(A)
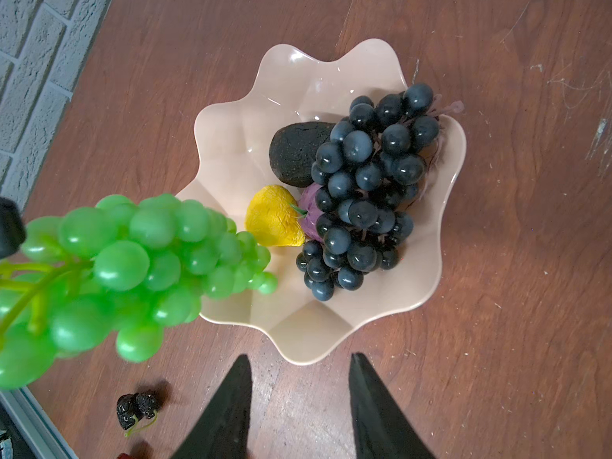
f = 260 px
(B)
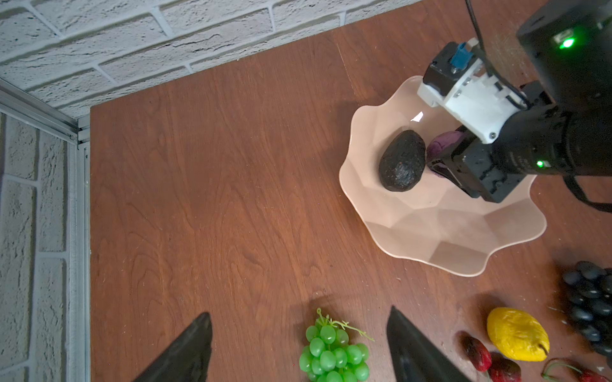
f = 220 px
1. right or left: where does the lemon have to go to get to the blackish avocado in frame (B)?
left
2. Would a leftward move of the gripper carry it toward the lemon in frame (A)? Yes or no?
yes
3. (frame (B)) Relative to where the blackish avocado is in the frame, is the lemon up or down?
down
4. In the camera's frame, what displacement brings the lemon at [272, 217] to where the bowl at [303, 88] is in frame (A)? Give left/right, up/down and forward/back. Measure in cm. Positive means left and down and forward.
-2.8, -12.0, 2.7
